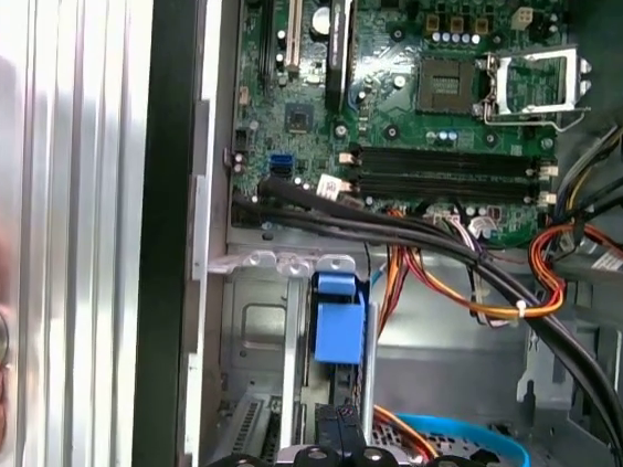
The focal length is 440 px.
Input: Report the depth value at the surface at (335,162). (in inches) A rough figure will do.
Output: Approx. 13 in
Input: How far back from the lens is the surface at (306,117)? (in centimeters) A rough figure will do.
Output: Approx. 33 cm
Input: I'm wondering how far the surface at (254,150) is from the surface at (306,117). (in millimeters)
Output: Approx. 47 mm
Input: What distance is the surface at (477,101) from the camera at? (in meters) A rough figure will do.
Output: Approx. 0.33 m
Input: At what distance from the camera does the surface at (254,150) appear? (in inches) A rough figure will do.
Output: Approx. 13 in
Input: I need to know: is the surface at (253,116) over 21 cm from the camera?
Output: Yes
